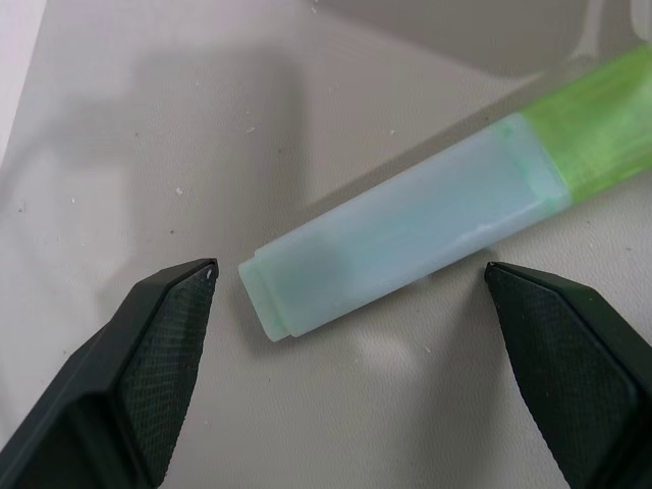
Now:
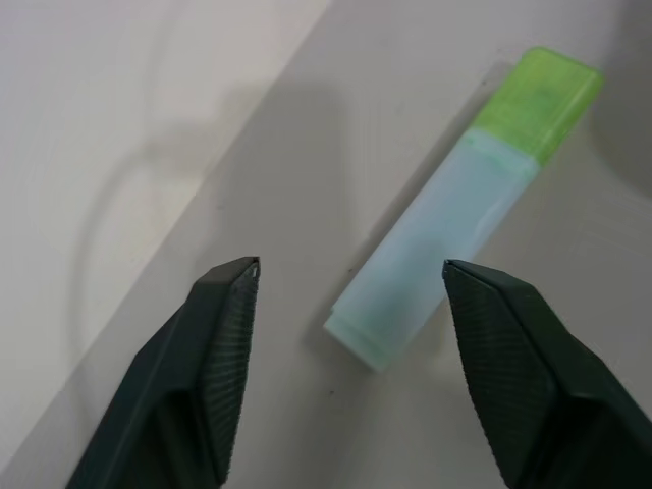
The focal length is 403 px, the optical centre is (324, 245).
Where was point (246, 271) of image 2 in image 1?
on the gripper
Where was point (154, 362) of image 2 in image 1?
on the gripper
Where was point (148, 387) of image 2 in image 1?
on the gripper
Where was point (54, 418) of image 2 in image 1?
out of view
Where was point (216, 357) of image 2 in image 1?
on the gripper
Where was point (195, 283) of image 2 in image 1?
on the gripper
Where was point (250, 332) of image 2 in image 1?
on the gripper
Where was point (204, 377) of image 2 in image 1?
on the gripper
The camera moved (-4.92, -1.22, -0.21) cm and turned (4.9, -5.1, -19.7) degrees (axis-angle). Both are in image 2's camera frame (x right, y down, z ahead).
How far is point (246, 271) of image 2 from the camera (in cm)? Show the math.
Match in image 1: it moves with the camera, so can't triangulate
Estimated depth ≈ 9.1 cm
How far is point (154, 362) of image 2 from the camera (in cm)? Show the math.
Match in image 1: it moves with the camera, so can't triangulate
Estimated depth ≈ 6.5 cm
